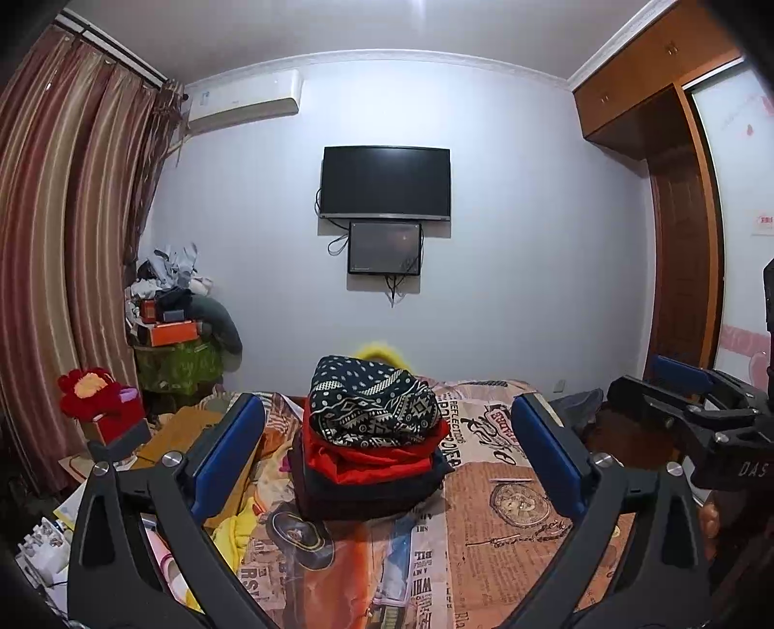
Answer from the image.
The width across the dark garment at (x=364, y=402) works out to 19.2 cm.
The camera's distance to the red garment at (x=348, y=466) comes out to 39.1 cm.
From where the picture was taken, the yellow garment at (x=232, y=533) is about 35.5 cm away.
